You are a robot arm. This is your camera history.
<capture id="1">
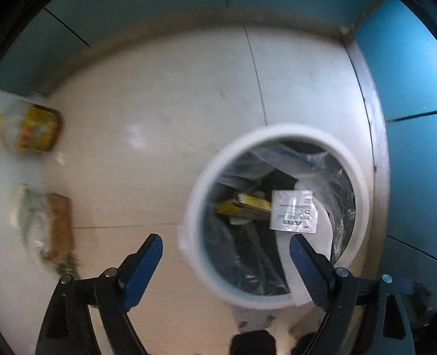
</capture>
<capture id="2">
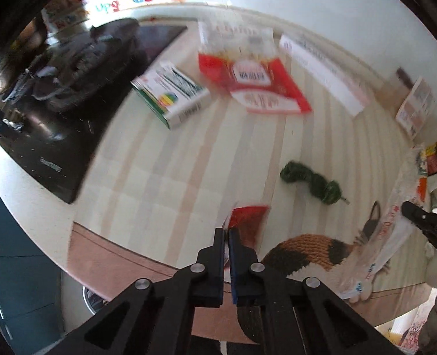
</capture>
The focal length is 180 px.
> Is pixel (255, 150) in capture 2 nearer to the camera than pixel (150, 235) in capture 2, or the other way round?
pixel (150, 235) in capture 2
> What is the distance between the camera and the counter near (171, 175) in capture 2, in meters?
~0.231 m
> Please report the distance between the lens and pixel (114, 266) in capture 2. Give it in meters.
~0.194 m
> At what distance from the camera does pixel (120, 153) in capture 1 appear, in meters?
~0.369 m
